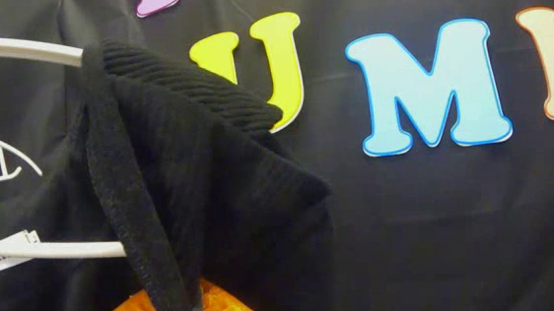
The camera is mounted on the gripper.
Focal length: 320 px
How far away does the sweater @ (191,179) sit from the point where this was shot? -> 11.5 centimeters
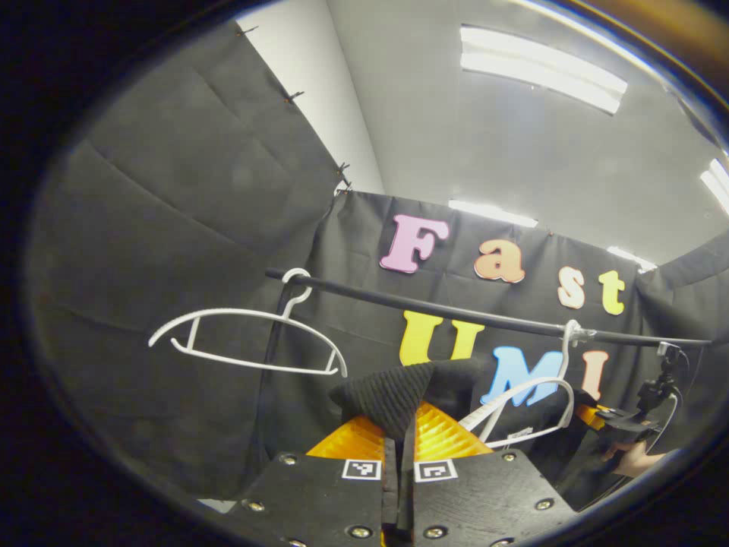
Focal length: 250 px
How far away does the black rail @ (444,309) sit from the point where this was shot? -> 30.8 centimeters
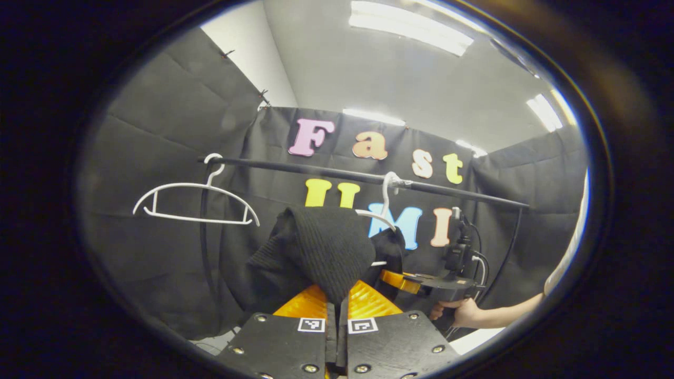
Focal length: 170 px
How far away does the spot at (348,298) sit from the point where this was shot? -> 9.3 centimeters
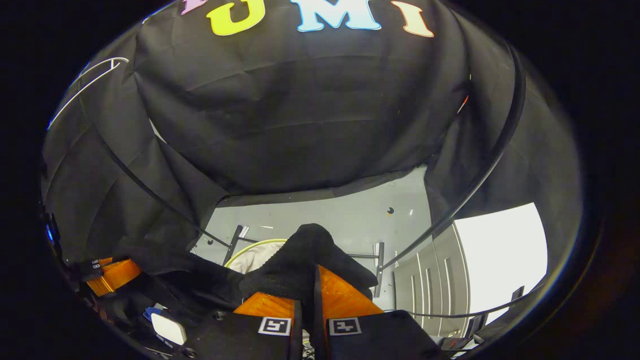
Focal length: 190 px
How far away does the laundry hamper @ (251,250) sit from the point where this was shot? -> 54.6 centimeters
